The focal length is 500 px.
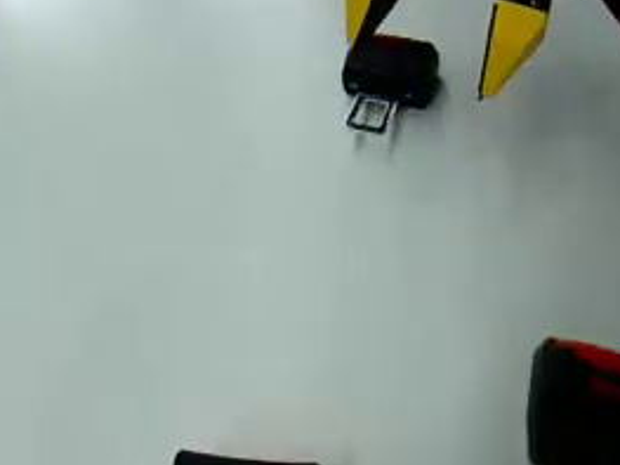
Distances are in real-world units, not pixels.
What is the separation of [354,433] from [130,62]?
0.993 ft

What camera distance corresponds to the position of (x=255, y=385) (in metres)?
0.19

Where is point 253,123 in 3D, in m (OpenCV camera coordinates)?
(-0.030, -0.062, 0.278)

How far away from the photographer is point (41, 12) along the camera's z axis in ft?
1.51

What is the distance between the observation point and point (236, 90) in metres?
0.30

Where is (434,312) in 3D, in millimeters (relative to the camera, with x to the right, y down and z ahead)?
(51, 31, 199)

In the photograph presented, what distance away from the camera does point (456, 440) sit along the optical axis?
167mm

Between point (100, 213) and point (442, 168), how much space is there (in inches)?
6.94

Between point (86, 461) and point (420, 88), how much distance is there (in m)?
0.25

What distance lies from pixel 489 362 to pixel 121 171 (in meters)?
0.21

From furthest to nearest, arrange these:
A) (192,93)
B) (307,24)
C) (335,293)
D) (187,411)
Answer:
(307,24) > (192,93) > (335,293) > (187,411)

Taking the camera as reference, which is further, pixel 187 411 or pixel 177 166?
pixel 177 166

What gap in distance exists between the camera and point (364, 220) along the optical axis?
0.23 m

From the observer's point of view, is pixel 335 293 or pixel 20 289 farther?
pixel 20 289

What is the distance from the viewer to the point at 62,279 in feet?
0.75

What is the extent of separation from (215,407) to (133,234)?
10.2 centimetres

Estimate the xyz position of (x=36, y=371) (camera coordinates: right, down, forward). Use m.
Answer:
(-0.126, 0.058, 0.199)

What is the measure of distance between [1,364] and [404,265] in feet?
0.64

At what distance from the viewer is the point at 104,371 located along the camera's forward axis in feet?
0.64

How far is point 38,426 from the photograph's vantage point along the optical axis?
0.18m

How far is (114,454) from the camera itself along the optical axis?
173 mm

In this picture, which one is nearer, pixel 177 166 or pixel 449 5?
pixel 177 166

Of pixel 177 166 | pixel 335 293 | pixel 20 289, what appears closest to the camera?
pixel 335 293
